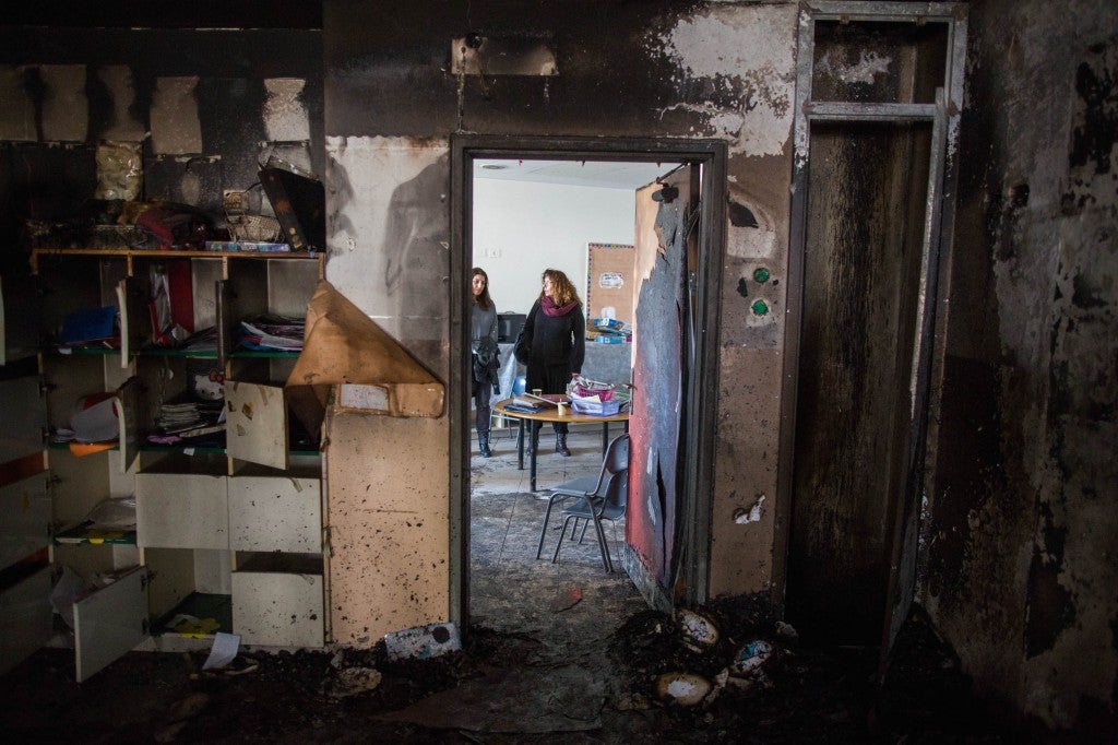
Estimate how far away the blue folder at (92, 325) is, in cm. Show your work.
Opposite edges: (61, 329), (117, 322)
Actual span ≈ 24.6 cm
Span in the image = √((117 - 61)² + (329 - 322)²) = 56 px
Focal length ≈ 730 px
Distance from the camera = focal length × actual span / span in the image = 730 × 24.6 / 56 = 320.7 cm
